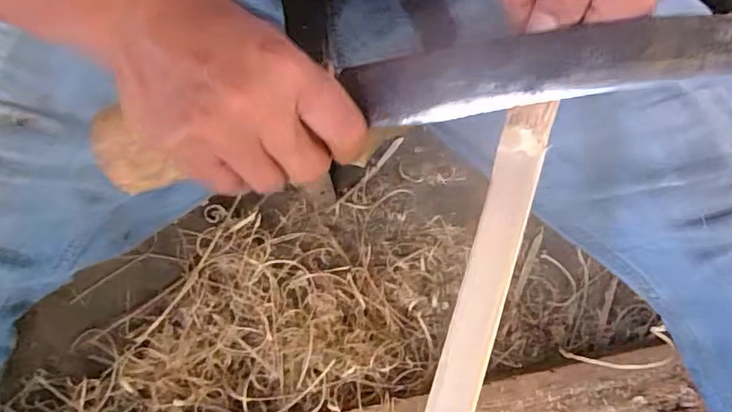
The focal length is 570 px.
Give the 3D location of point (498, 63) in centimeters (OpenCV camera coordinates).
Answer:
(6.3, -6.7, 26.7)

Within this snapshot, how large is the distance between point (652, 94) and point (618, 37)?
10.8 centimetres

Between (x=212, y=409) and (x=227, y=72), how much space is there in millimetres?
348

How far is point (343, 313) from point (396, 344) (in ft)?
0.186

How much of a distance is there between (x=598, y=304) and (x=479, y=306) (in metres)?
0.315

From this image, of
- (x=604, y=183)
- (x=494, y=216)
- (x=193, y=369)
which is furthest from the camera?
(x=193, y=369)

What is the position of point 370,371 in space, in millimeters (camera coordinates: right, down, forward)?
(4, 143, 480)

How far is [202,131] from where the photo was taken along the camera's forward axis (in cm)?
25.4

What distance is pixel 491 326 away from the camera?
0.252 metres

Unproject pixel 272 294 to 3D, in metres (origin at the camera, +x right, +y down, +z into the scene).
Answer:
(-0.088, 0.084, 0.537)

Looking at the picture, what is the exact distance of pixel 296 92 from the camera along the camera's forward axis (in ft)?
0.852

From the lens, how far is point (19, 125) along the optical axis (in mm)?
386

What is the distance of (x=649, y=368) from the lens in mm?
444

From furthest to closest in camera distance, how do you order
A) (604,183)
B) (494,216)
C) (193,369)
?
1. (193,369)
2. (604,183)
3. (494,216)

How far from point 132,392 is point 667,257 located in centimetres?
45.5

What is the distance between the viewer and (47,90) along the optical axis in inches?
15.11

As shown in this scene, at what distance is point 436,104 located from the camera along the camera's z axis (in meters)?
0.278

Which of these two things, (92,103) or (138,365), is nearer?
(92,103)

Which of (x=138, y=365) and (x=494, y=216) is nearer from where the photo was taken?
(x=494, y=216)

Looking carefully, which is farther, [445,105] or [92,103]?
[92,103]

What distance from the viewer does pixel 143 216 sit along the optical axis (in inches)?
17.91

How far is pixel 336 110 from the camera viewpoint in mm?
267

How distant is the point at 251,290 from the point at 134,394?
0.136m
